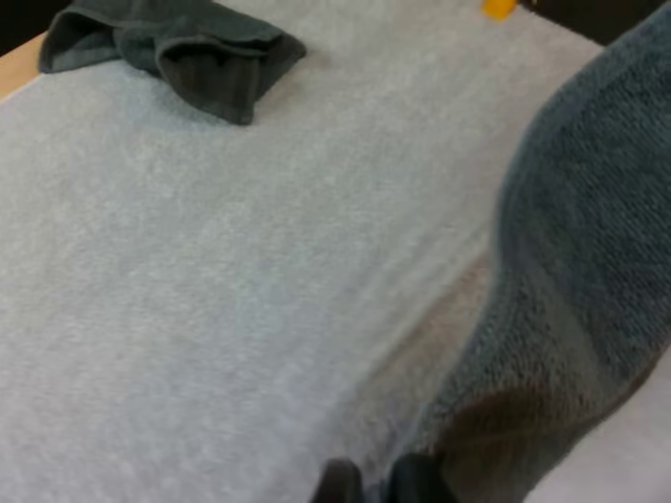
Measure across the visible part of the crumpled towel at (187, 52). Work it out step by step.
True size ~ 19.0 cm
Edges: (55, 17), (280, 77)
Size in the image = sqrt((280 - 55)**2 + (77 - 17)**2) = 233 px
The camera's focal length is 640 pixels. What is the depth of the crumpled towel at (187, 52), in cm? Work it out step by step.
Depth = focal length * true size / size in the image = 640 * 19.0 / 233 = 52.2 cm
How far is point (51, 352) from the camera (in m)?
0.408
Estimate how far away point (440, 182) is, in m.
0.494
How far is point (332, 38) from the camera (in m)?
0.583
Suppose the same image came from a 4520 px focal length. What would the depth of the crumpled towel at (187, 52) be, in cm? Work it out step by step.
Depth = focal length * true size / size in the image = 4520 * 19.0 / 233 = 368.6 cm
